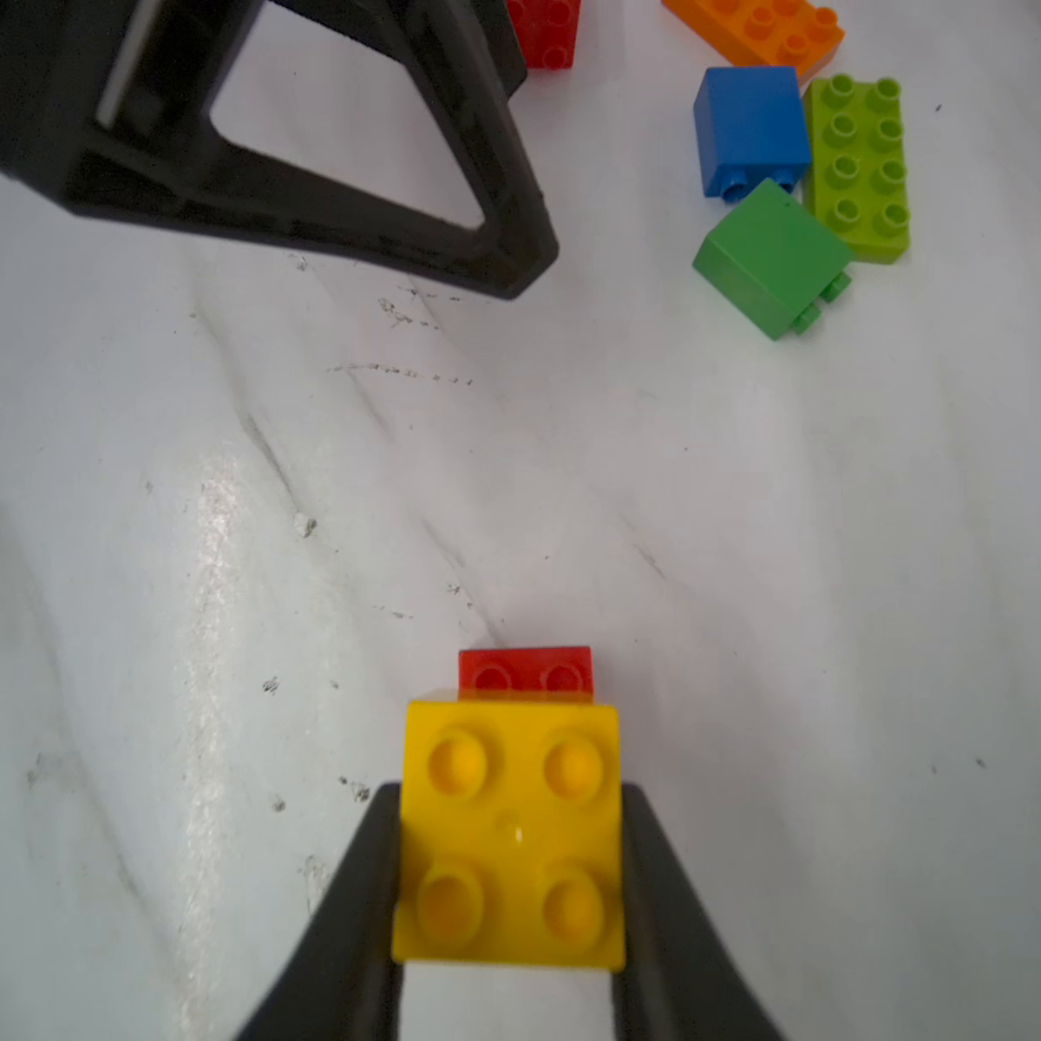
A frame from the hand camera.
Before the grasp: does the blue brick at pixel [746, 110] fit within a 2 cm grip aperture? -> no
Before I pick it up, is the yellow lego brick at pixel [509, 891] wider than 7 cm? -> no
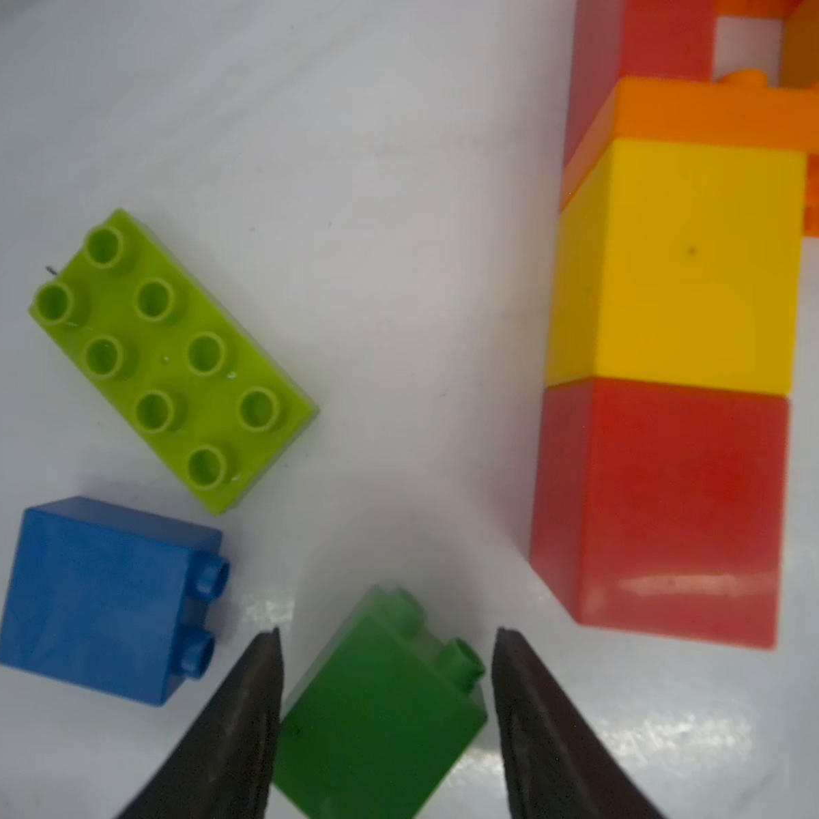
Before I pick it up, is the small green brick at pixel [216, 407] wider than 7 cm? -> no
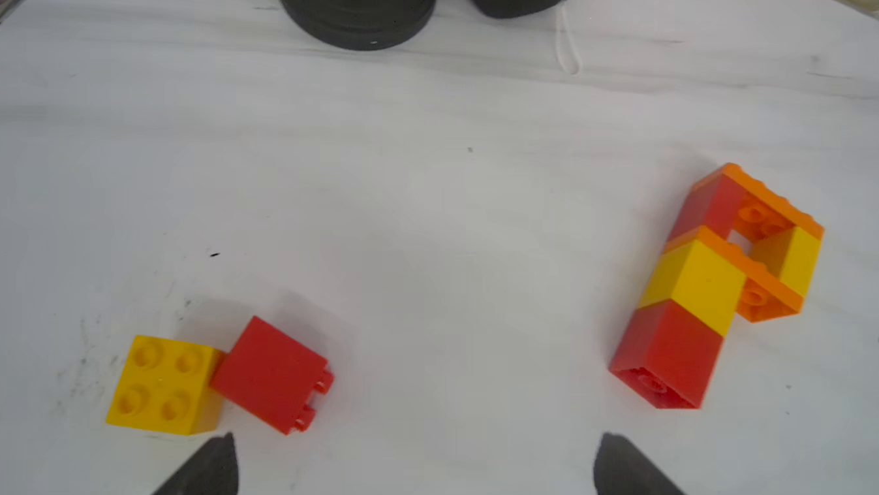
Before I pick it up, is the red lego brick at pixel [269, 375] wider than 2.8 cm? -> yes
